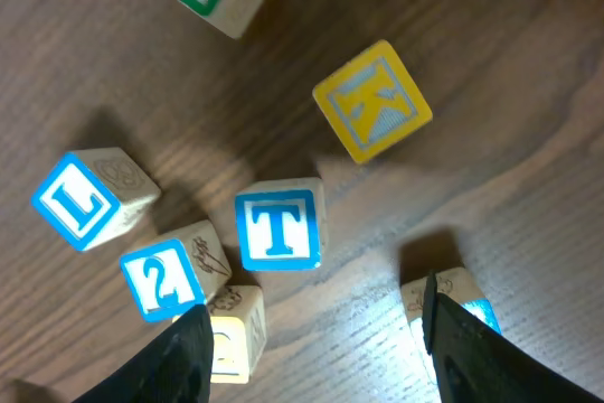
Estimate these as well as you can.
L/R offset from the jaws to the blue-edged block near (282, 228) ... Left by 1.1 centimetres.
remaining stroke from the jaw tips to the yellow cube near (368, 96) ... 5.3 centimetres.
the yellow cube near (368, 96) side-to-side offset from the fingertips ... Right by 1.9 centimetres.
